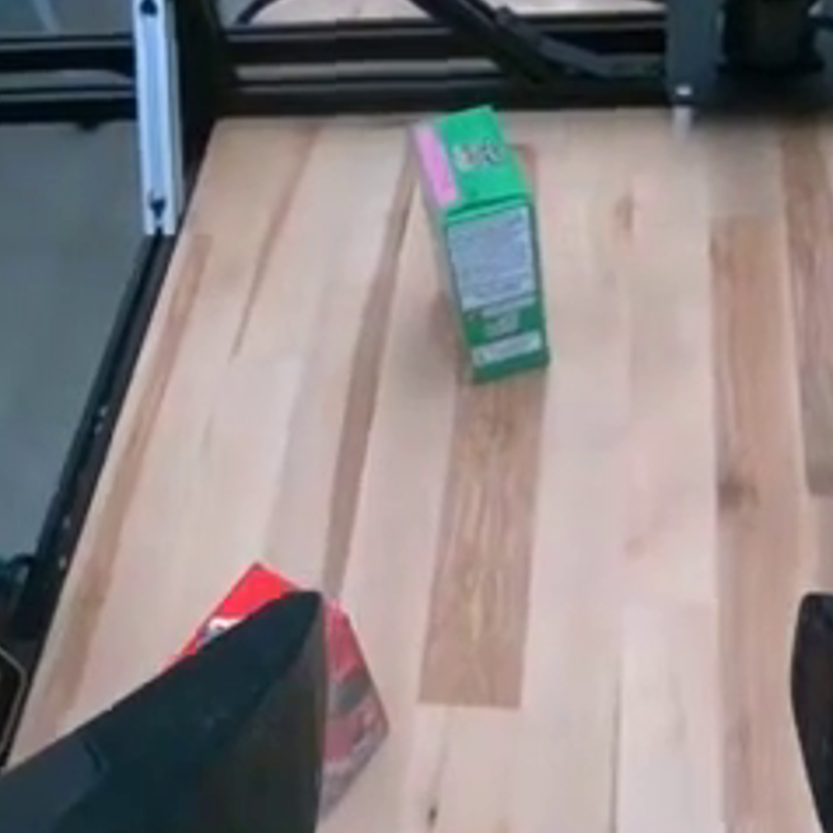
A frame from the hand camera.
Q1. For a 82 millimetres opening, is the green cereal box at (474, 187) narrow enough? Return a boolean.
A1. true

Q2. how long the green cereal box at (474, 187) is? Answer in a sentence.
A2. Along its longest axis, the green cereal box at (474, 187) measures 135 millimetres.

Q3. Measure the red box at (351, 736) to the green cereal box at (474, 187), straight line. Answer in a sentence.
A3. The real-world distance between the red box at (351, 736) and the green cereal box at (474, 187) is approximately 254 millimetres.

